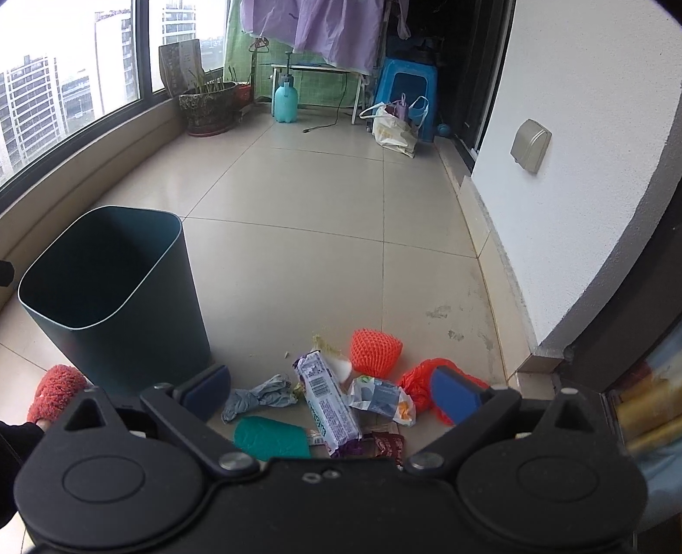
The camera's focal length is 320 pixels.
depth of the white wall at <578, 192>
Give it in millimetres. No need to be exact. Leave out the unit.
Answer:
442
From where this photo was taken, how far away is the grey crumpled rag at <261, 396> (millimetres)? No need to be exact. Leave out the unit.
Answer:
481
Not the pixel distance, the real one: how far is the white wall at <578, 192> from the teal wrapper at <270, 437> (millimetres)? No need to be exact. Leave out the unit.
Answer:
646
